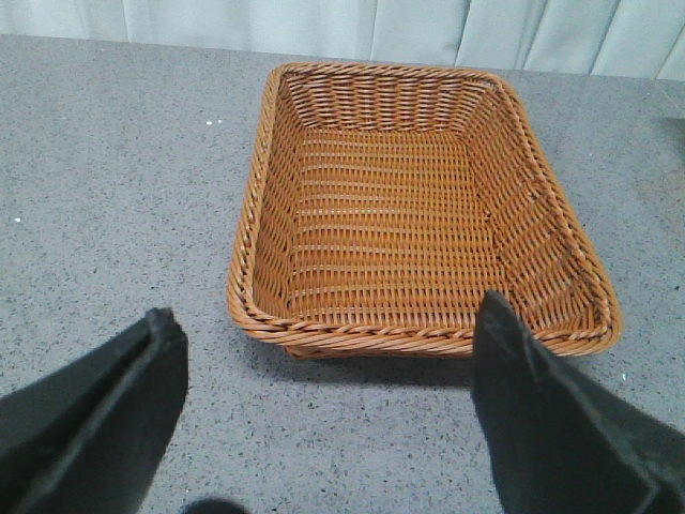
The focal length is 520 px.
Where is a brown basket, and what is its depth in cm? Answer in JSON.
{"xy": [405, 197], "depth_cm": 47.1}
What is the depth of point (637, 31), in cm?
68.0
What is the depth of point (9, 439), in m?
0.065
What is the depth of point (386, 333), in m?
0.297
